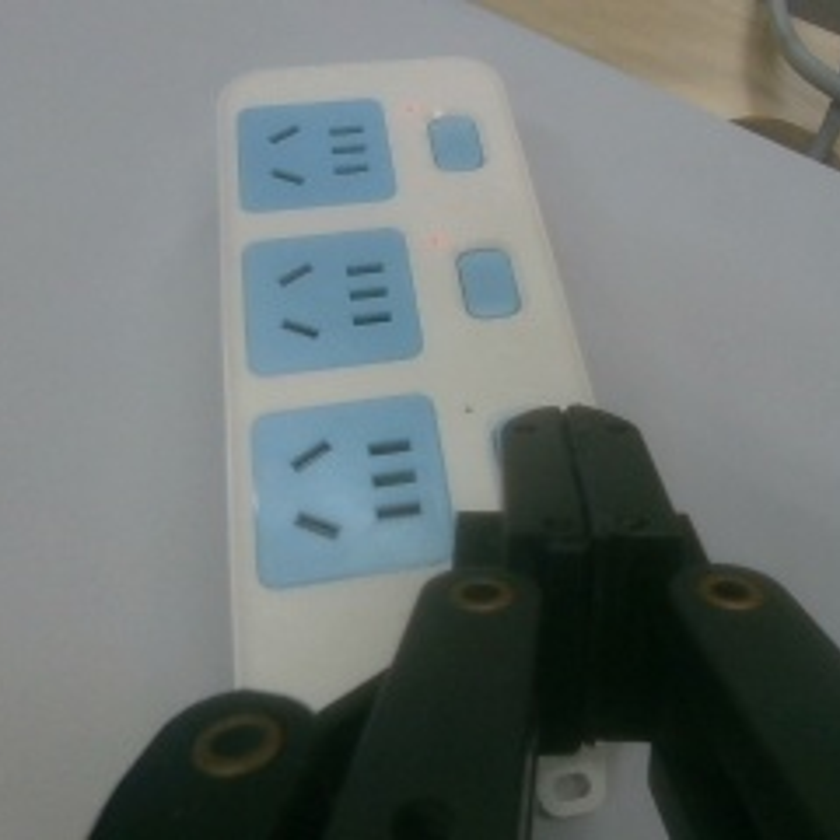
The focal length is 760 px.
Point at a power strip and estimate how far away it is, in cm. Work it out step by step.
Position in the image: (397, 309)
Edges: (224, 388), (585, 375)
Apparent size = √((585 - 224)² + (388 - 375)²) = 361 px
Physical size ≈ 7.0 cm
Depth = focal length · physical size / apparent size = 760 · 7.0 / 361 = 14.7 cm
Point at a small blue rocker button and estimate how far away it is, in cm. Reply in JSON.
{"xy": [484, 267], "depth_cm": 16.3}
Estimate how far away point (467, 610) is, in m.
0.071
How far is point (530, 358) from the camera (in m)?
0.153
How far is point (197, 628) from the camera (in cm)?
15.3
